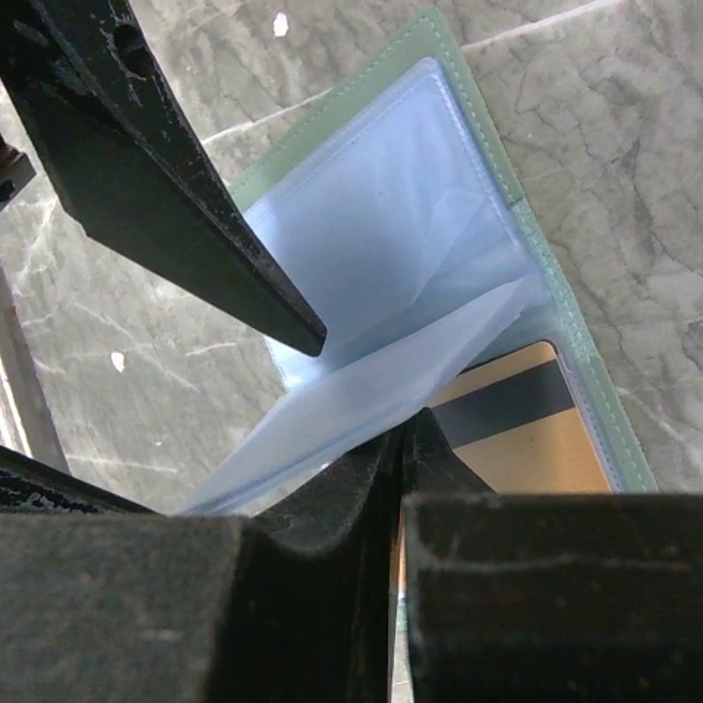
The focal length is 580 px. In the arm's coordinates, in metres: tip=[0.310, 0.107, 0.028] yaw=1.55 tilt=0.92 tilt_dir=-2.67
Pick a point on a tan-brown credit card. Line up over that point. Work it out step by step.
Tan-brown credit card: pixel (508, 416)
Going straight down, the gripper lands at: (418, 412)
Error right in the picture ≈ 0.017 m
Error up in the picture ≈ -0.003 m
Picture right, in the arm's axes = (cos(yaw), sin(yaw)) = (cos(1.55), sin(1.55)) = (0.021, 1.000)
Picture up, in the arm's axes = (-sin(yaw), cos(yaw)) = (-1.000, 0.021)
Move = error right * picture right + error up * picture up = 0.017 * (0.021, 1.000) + (-0.003) * (-1.000, 0.021) = (0.003, 0.017) m
Goal = tip + move = (0.310, 0.107) + (0.003, 0.017) = (0.313, 0.124) m
Distance to move = sqrt(0.003^2 + 0.017^2) = 0.017 m
Lined up already (within 0.02 m)? 0.017 < 0.02, so yes
